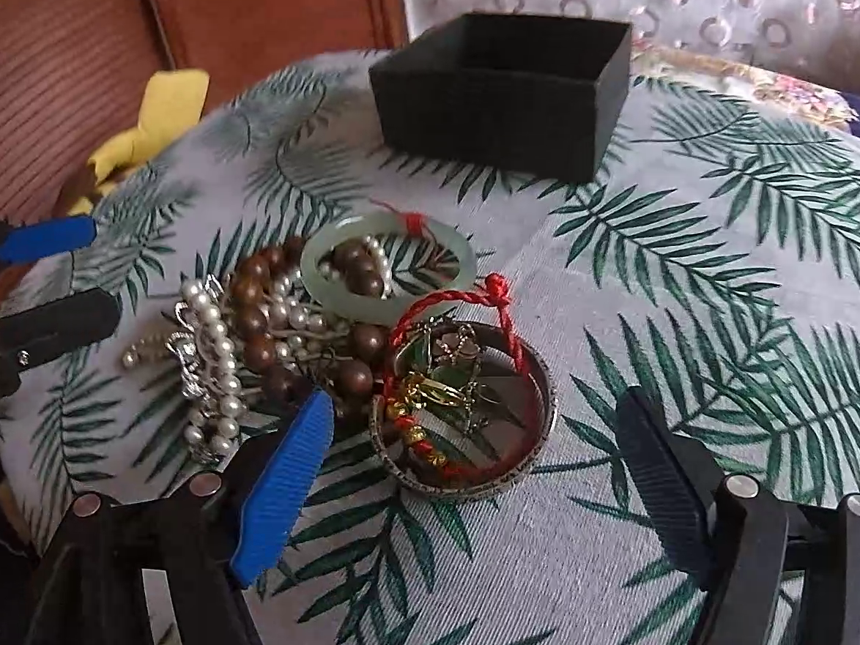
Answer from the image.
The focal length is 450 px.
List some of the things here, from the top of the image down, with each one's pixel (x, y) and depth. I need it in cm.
- black box: [542, 96], 19.3 cm
- red string bracelet: [494, 292], 14.6 cm
- jade bangle: [333, 296], 15.8 cm
- white pearl bracelet: [204, 349], 14.6 cm

